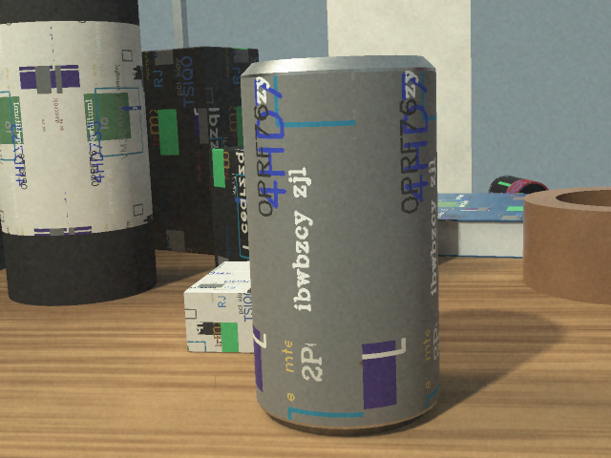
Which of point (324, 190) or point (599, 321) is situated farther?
point (599, 321)

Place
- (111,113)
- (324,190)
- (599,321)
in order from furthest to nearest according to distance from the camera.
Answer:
1. (111,113)
2. (599,321)
3. (324,190)

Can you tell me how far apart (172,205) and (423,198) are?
36.6 cm

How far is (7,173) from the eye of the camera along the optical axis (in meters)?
0.45

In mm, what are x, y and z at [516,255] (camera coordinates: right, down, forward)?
(140, 17, 537)

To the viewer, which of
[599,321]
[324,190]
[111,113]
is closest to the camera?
[324,190]

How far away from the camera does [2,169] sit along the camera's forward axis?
45.7cm

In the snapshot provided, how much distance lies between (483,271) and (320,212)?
0.895ft

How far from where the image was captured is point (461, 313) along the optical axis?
40.9 centimetres

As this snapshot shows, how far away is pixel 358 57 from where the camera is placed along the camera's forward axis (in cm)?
24.7

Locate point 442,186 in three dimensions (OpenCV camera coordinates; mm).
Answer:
(268, -83, 1590)

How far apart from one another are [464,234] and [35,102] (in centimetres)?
28.3

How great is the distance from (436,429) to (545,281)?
195 millimetres

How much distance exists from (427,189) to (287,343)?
0.221 feet

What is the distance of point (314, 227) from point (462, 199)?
16.07 inches

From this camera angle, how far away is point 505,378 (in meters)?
0.31

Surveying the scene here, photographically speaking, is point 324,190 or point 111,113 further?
point 111,113

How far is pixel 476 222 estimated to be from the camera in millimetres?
542

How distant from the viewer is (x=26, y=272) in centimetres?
45.8

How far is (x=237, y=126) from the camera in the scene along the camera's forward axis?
0.60 meters

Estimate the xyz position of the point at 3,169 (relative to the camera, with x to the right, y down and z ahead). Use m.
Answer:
(-0.169, -0.033, 0.456)

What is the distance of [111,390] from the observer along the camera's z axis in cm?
31.7

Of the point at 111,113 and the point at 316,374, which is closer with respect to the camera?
the point at 316,374
